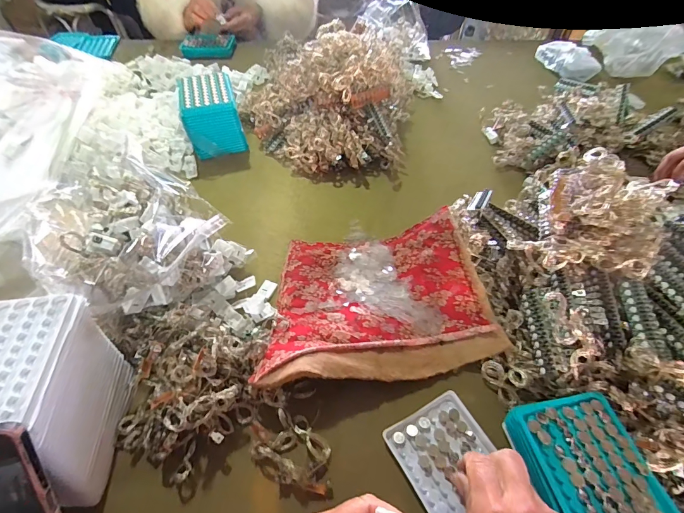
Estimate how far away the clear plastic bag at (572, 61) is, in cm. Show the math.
Edge pixels: (536, 48), (600, 71)
Physical span ≈ 17.5 cm
Apparent span = √((600 - 536)² + (71 - 48)²) = 68 px
Focal length ≈ 360 px
Distance from the camera = focal length · physical span / apparent span = 360 · 17.5 / 68 = 92.6 cm
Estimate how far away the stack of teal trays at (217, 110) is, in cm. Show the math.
Edge pixels: (199, 74), (220, 156)
Physical span ≈ 15.6 cm
Apparent span = √((220 - 199)² + (156 - 74)²) = 85 px
Distance from the camera = focal length · physical span / apparent span = 360 · 15.6 / 85 = 66.1 cm
